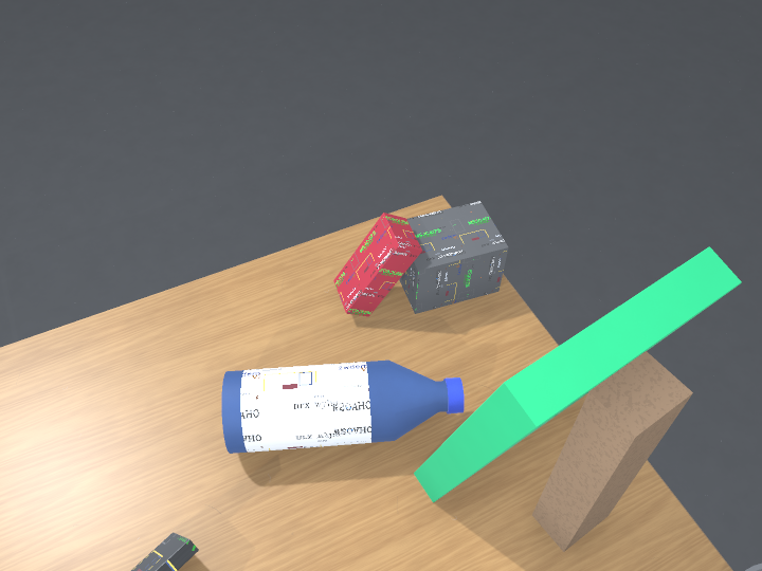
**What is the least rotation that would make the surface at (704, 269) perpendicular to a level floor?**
75°

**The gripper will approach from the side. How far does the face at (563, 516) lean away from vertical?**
0°

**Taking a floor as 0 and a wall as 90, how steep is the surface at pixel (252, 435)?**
65°

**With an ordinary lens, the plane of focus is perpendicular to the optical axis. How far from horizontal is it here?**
39°

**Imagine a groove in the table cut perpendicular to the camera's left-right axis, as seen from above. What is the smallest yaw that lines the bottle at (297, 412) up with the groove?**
85°

